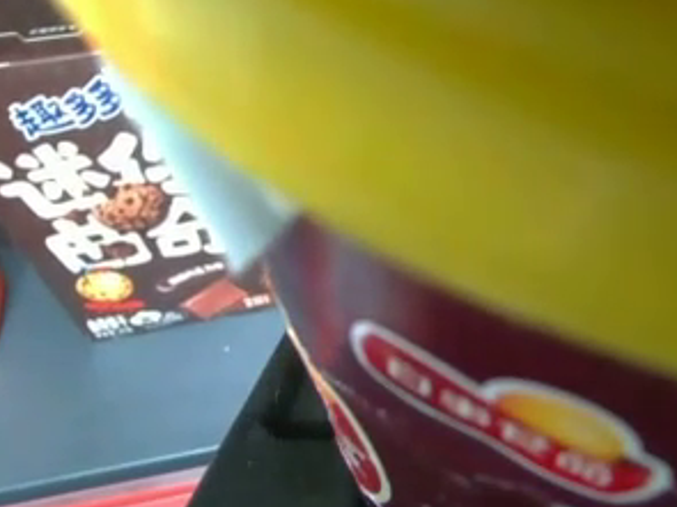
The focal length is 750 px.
Question: Point (40, 14) is how far from the camera? Tell me briefly.
Answer: The camera sees point (40, 14) at a depth of 0.26 m.

Question: camera to point (141, 212) distance pls
Tell me briefly.
Answer: The depth of point (141, 212) is 0.30 m.

Question: Where along the depth axis is point (92, 65), counting from the camera? Tell me briefly.
Answer: From the viewpoint of this photo, point (92, 65) is 0.25 m away.

